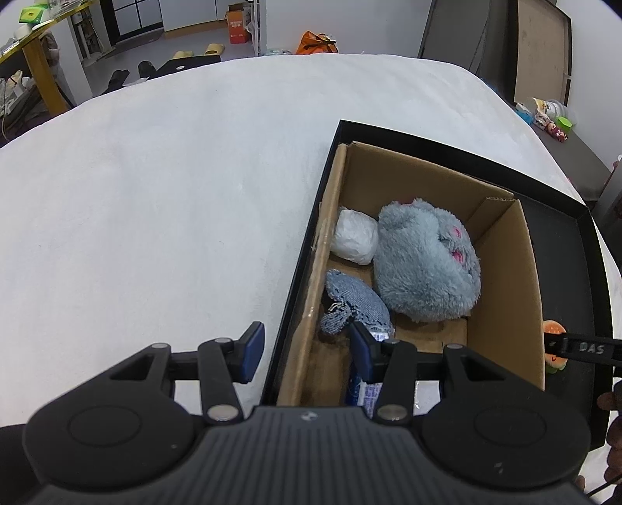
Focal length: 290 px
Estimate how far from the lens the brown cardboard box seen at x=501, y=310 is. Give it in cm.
17.7 cm
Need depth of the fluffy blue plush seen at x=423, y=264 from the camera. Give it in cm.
17.4 cm
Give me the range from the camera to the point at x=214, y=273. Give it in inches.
9.8 in
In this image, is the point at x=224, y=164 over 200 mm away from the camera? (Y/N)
Y
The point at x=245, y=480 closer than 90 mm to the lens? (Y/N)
Y
